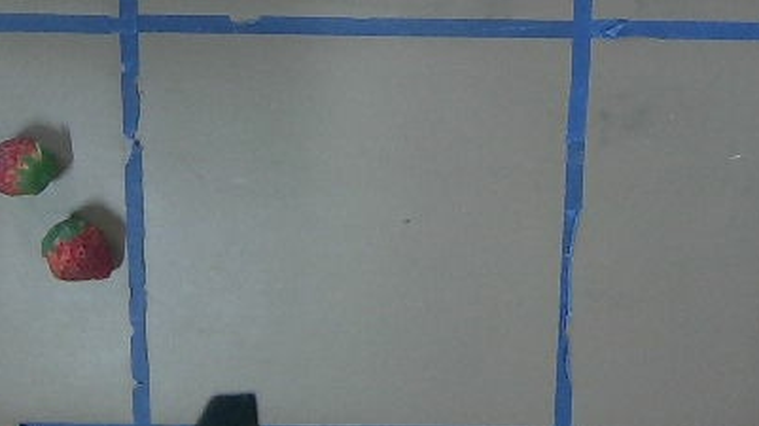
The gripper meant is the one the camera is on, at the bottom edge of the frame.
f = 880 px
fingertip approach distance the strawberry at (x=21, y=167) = 11.5 inches.
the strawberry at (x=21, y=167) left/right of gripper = Left.
